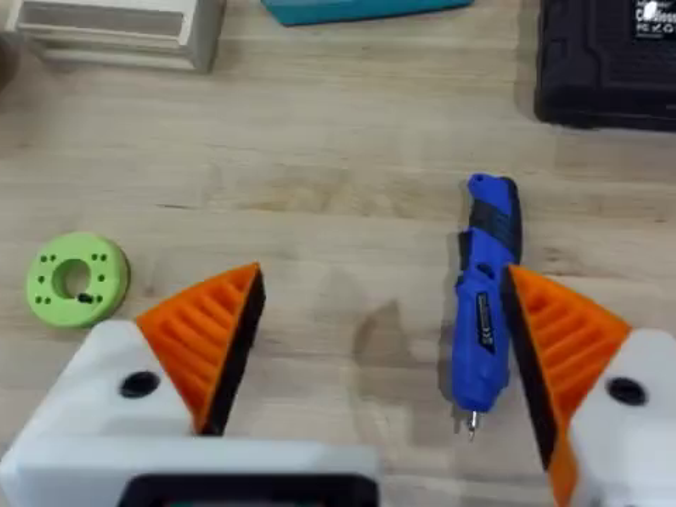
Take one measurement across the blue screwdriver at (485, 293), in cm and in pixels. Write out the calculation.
True size: about 21.7 cm
Endpoints: (475, 432), (495, 178)
Size in pixels = sqrt((495 - 475)^2 + (432 - 178)^2) = 255 px
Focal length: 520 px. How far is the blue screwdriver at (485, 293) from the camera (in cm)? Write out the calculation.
Depth = focal length * true size / size in pixels = 520 * 21.7 / 255 = 44.3 cm
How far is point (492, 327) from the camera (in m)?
0.420
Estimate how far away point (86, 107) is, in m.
0.532
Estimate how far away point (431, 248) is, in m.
0.479
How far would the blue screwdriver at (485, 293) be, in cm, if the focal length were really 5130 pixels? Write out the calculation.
Depth = focal length * true size / size in pixels = 5130 * 21.7 / 255 = 436.6 cm
